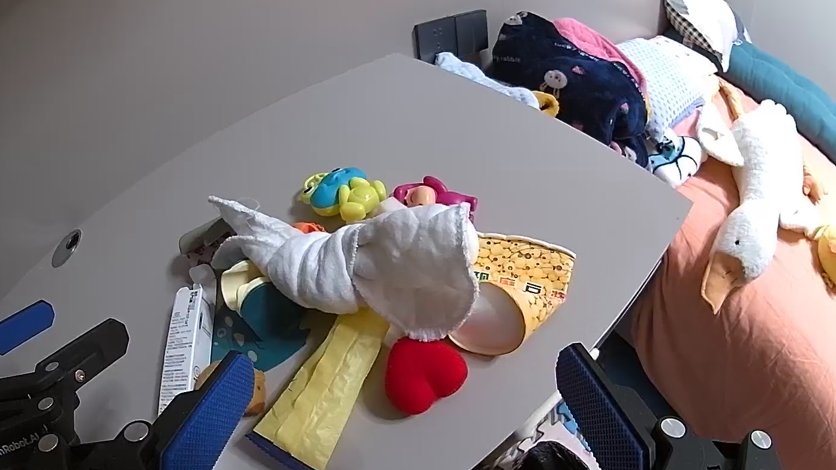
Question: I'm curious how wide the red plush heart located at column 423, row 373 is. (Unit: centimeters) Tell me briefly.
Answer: Probably around 4.5 cm.

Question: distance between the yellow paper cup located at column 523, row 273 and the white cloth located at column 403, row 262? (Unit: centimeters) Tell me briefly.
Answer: Roughly 10.4 cm in a straight line.

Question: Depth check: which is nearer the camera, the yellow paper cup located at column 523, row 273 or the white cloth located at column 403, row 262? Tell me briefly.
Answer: The white cloth, I think.

